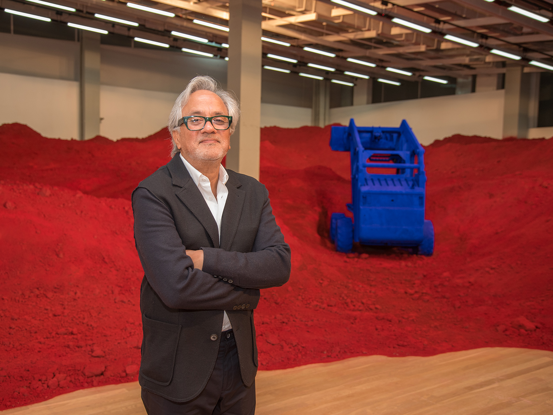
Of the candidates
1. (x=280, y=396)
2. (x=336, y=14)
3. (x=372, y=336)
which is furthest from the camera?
(x=336, y=14)

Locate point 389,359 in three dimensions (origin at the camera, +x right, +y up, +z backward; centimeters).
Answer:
(104, -140, -434)

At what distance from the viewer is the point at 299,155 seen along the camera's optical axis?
56.3ft

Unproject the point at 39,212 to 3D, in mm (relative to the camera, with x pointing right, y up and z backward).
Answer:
(-3056, -62, -5985)

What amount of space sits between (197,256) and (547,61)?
15197 mm

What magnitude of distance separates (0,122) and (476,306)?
14214mm

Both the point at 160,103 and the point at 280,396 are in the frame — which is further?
the point at 160,103

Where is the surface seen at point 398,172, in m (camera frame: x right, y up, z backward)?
(2.40, 0.70, -9.21)

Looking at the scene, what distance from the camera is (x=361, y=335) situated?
5.07 m

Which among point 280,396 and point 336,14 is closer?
point 280,396

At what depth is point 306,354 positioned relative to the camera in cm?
448

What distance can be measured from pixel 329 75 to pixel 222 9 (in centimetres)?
928

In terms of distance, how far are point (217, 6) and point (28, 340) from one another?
9.47m

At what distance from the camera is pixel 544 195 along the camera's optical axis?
9.33 metres

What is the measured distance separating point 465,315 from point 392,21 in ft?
24.1

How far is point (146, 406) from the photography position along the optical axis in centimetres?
190

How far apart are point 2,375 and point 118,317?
4.21 ft

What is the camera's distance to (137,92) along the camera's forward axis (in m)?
16.9

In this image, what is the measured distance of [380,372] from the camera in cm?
397

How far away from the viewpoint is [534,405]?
3323mm

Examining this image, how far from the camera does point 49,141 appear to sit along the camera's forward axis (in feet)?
45.0

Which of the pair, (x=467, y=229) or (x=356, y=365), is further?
(x=467, y=229)

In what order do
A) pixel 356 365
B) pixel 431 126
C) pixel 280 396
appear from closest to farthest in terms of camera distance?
pixel 280 396
pixel 356 365
pixel 431 126
